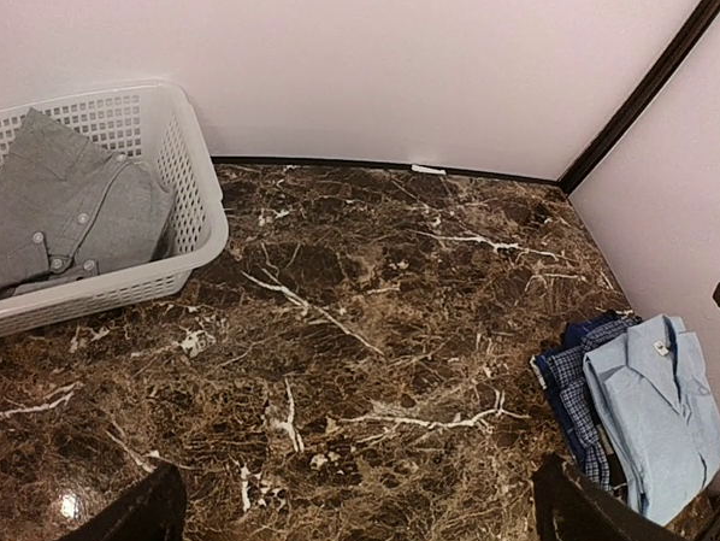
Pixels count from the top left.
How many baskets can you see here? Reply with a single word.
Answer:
One
What distance separates the blue checked shirt at pixel [566, 390] from the white lattice basket at pixel [190, 148] (millimeters)? Roughly is fine. Number only.
Answer:
471
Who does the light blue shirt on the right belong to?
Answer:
I can't tell from the photo who owns that shirt.
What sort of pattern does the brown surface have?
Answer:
Marbled, with pale veins
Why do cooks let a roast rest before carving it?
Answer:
Resting helps the meat hold on to its juices when it is cut.
